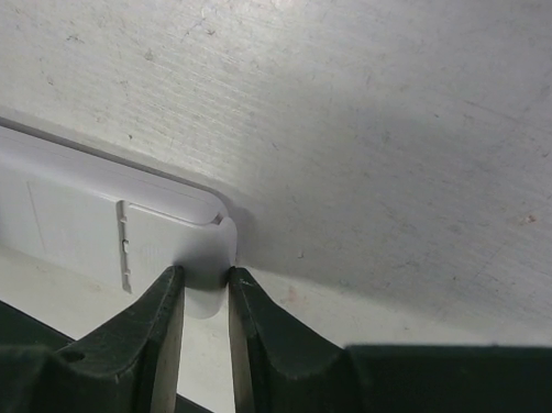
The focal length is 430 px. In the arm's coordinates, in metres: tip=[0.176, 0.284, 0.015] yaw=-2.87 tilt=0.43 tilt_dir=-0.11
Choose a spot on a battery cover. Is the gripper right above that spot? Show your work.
Battery cover: at (176, 238)
Going straight down, the gripper lands at: (204, 274)
Error right in the picture ~ -0.008 m
Error up in the picture ~ 0.017 m
Picture right, in the arm's axes = (cos(yaw), sin(yaw)) = (cos(-2.87), sin(-2.87)) = (-0.963, -0.268)
Picture up, in the arm's axes = (-sin(yaw), cos(yaw)) = (0.268, -0.963)
Move = error right * picture right + error up * picture up = -0.008 * (-0.963, -0.268) + 0.017 * (0.268, -0.963) = (0.012, -0.014) m
New position = tip + move = (0.176, 0.284) + (0.012, -0.014) = (0.188, 0.270) m
Length of the move = sqrt(0.012**2 + (-0.014)**2) = 0.018 m
Lined up (within 0.02 m)? 0.018 < 0.02, so yes
